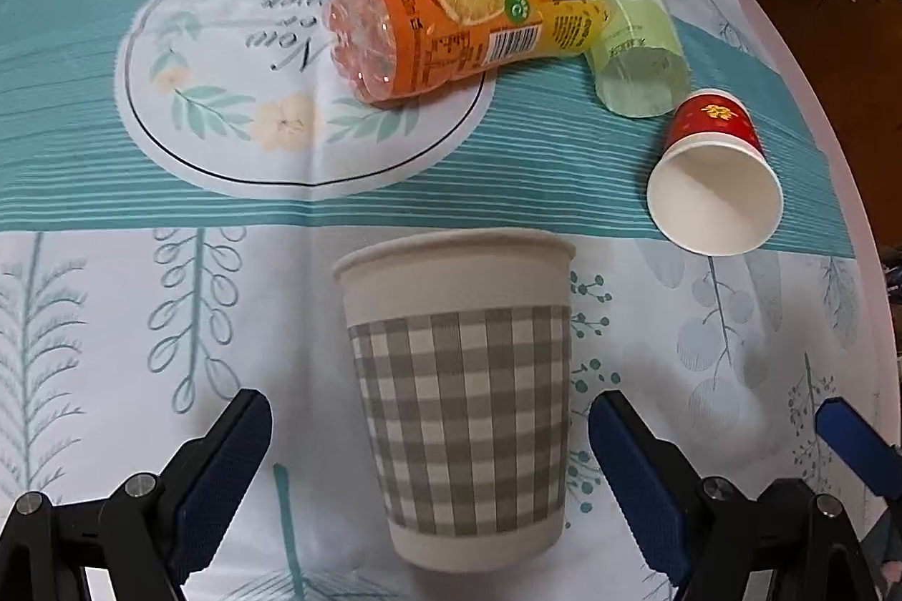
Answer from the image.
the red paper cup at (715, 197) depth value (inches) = 7.4
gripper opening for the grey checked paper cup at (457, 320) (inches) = 2.1
